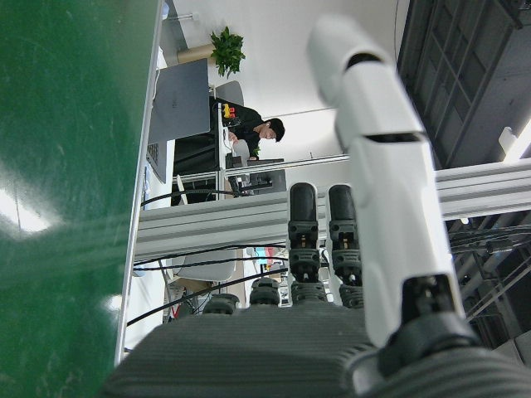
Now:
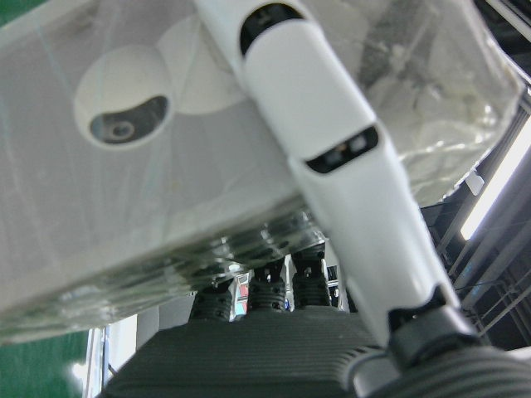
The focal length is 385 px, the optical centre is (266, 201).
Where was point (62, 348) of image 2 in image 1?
[128, 74]
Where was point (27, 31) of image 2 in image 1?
out of view
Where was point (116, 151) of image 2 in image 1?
out of view
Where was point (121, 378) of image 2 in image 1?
on the gripper
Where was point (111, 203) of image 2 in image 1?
out of view
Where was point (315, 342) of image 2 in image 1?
on the gripper
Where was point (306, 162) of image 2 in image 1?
moved
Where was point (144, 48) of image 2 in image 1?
out of view
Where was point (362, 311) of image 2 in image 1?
on the gripper
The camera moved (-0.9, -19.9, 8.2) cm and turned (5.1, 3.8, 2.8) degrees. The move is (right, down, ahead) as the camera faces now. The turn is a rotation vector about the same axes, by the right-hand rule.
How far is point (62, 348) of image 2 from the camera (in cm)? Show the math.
Same point in image 1: (128, 74)
Lens distortion: small
With the camera's turn undone = (128, 74) rotated by (-5.1, -3.8, -2.8) degrees = (97, 116)
Shift in y = 116 − 348 = -232 px
Pixels from centre = 116 − 201 = -85 px
Depth = (focal length × move down − pixels from centre × move ahead) ÷ shift = (385 × (-19.9) − (-85) × 8.2) ÷ (-232) = (-7661.5 − (-697)) ÷ (-232) = -6964.5 ÷ (-232) = 30.0 cm
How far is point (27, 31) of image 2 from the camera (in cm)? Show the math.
Same point in image 1: out of view, so can't triangulate
Depth by eye ≈ 14.7 cm
